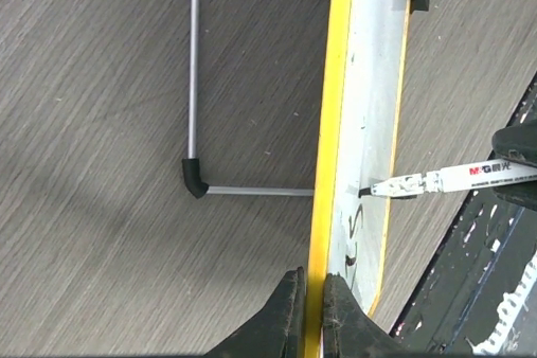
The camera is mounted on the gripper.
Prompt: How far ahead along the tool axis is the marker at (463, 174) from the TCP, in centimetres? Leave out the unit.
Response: 4.7

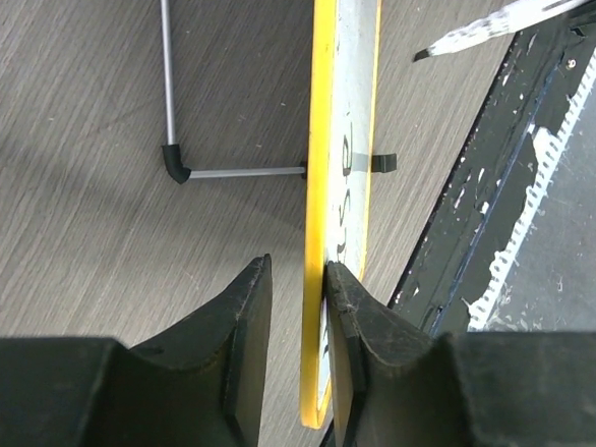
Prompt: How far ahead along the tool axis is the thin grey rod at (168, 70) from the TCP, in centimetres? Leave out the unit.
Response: 16.2

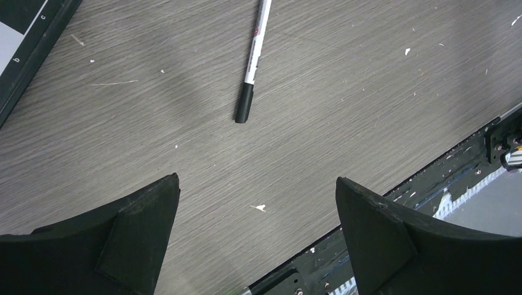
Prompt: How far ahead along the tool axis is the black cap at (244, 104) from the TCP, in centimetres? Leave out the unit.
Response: 12.9

